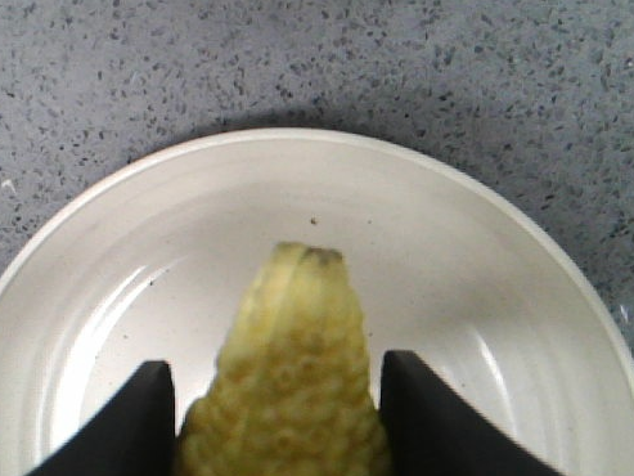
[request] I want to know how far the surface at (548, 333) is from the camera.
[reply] I'd say 18.9 centimeters.
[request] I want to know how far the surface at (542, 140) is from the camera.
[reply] I'd say 20.8 centimeters.
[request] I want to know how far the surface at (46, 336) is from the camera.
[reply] I'd say 20.0 centimeters.
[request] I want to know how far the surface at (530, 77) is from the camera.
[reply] I'd say 20.7 centimeters.
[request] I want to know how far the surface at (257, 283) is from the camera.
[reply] I'd say 10.9 centimeters.
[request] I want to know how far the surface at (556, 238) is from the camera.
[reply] I'd say 21.0 centimeters.
